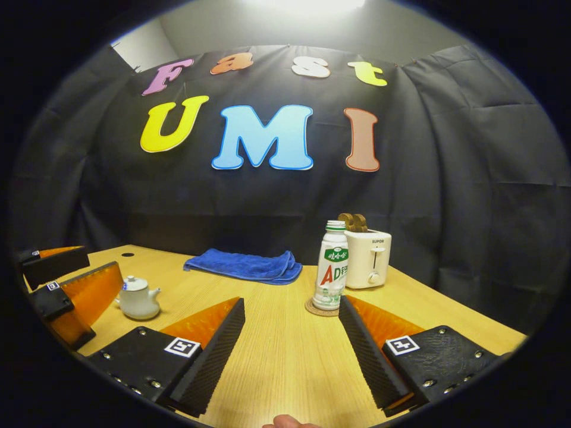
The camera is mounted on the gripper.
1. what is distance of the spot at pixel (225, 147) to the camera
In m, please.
About 0.626 m.
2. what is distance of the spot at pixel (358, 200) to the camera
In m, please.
About 0.659 m.
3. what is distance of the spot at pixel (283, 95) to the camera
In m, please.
About 0.641 m.
